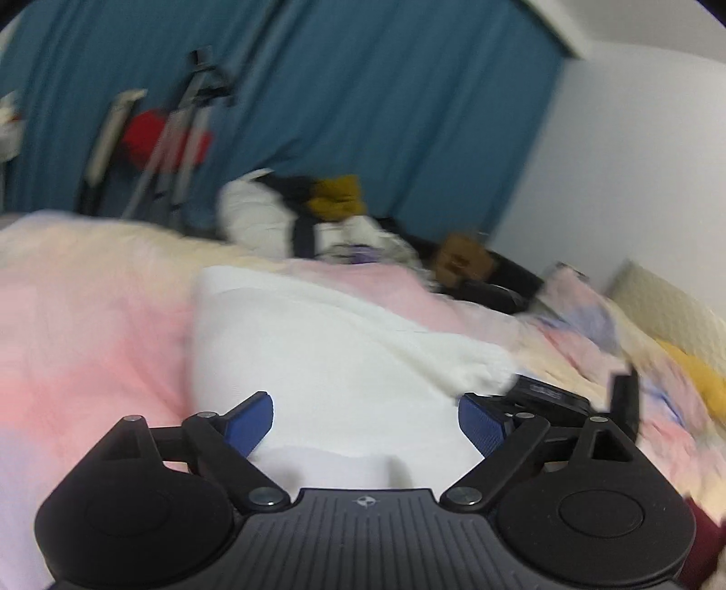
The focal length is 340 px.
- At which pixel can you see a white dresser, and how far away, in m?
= Not visible
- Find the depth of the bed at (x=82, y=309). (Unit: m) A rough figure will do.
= 0.3
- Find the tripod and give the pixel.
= (x=182, y=150)
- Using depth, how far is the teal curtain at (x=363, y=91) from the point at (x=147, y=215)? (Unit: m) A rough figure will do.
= 1.2
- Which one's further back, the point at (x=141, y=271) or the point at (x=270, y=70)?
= point at (x=270, y=70)
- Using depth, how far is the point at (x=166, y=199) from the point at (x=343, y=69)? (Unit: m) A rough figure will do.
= 1.1
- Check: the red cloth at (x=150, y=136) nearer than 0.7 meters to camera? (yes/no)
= No
